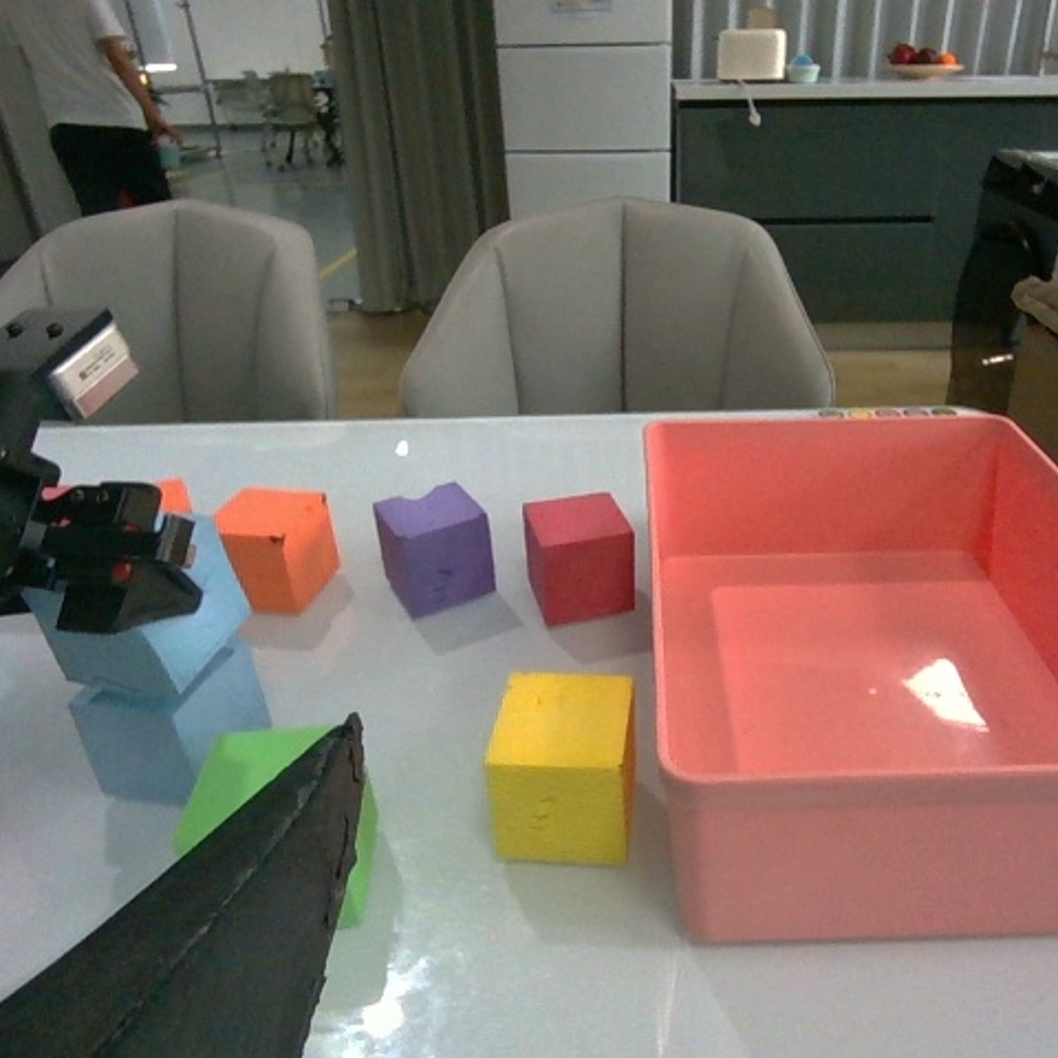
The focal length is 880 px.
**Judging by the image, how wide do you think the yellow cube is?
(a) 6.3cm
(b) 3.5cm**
a

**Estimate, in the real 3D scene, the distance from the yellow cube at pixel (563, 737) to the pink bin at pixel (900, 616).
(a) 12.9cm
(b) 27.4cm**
b

